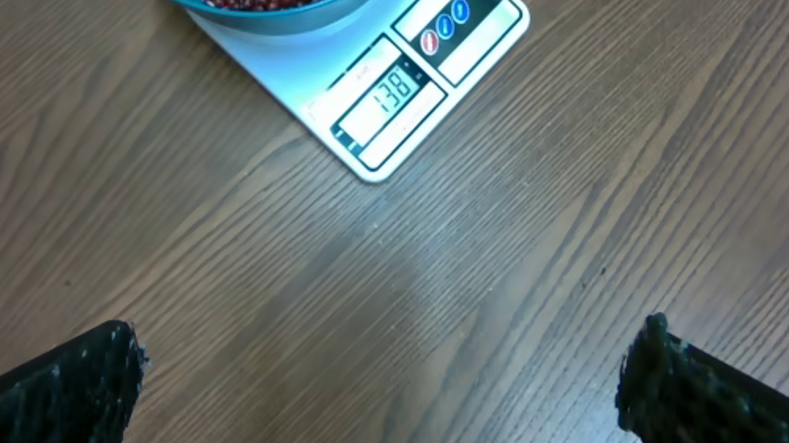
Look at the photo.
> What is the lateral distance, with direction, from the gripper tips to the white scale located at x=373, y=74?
1.0cm left.
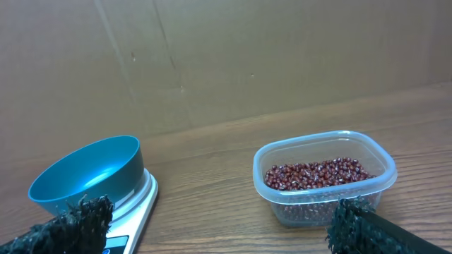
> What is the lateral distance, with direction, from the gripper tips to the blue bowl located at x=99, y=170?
23.9cm left.
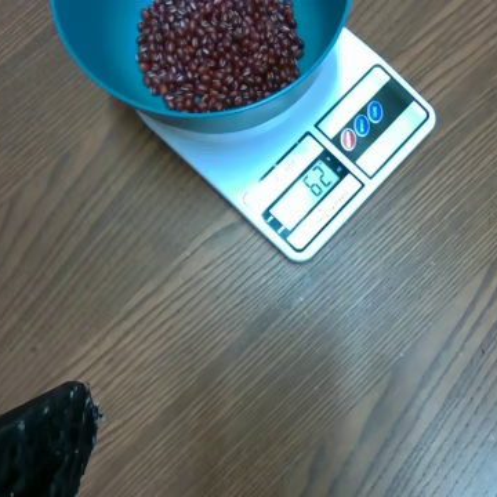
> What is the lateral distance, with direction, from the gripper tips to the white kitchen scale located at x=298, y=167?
1.1cm left.
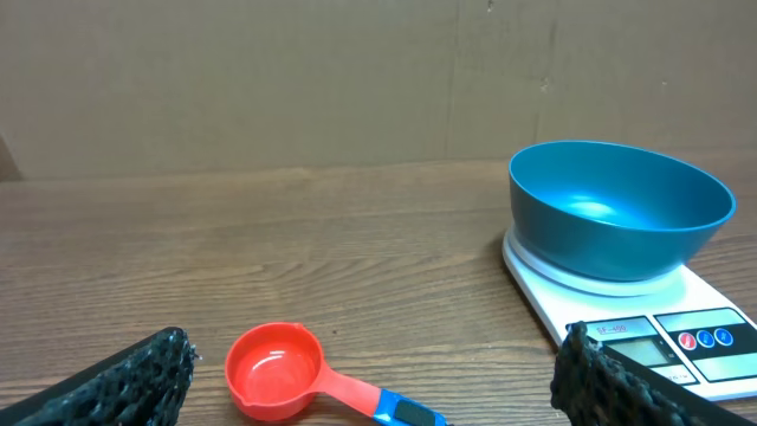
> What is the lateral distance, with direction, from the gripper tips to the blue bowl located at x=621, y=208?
24.1cm right.
